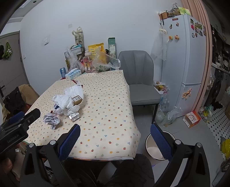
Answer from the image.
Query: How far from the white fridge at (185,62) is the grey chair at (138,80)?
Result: about 0.694 m
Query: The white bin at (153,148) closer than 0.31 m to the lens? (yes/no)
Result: no
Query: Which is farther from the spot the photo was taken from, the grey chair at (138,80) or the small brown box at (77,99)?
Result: the grey chair
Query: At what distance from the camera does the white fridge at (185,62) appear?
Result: about 0.679 m
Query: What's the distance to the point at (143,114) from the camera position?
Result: about 1.289 m
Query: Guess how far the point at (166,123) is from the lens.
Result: about 1.003 m
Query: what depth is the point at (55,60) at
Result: about 1.080 m
